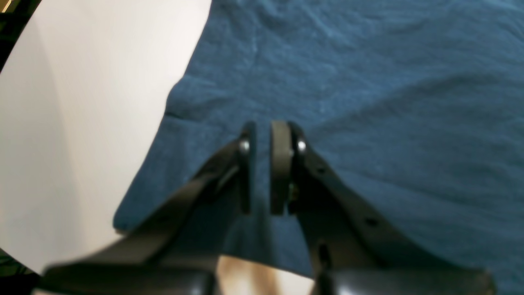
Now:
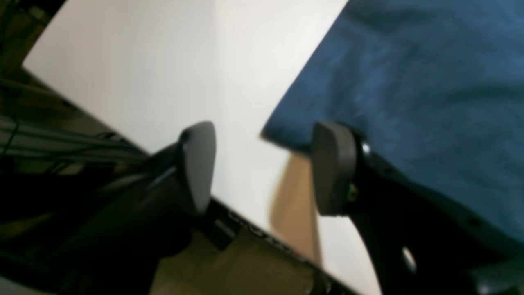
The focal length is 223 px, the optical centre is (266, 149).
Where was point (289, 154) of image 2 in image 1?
hidden
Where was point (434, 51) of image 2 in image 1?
[243, 123]
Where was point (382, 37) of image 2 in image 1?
[201, 123]
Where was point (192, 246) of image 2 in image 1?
out of view
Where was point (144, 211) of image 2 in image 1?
on the gripper
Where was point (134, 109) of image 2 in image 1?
[10, 236]
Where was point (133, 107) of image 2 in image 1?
[9, 235]
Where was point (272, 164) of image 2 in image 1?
hidden
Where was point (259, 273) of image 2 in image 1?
out of view
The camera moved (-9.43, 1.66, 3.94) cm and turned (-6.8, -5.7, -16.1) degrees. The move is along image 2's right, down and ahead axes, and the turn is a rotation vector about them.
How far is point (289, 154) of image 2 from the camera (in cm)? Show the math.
In image 1: hidden, so can't triangulate
Estimated depth ≈ 13.1 cm
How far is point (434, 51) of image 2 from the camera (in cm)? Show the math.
In image 1: (243, 123)
Lens distortion: small
Corrected for the turn = (243, 123) rotated by (6.8, 5.7, 16.1) degrees = (277, 94)
Shift in x = 277 − 434 = -157 px
Pixels from centre = 277 − 266 = 11 px
Depth = (focal length × move right − pixels from centre × move ahead) ÷ shift = (223 × (-9.43) − 11 × 3.94) ÷ (-157) = (-2102.89 − 43.34) ÷ (-157) = -2146.23 ÷ (-157) = 13.7 cm
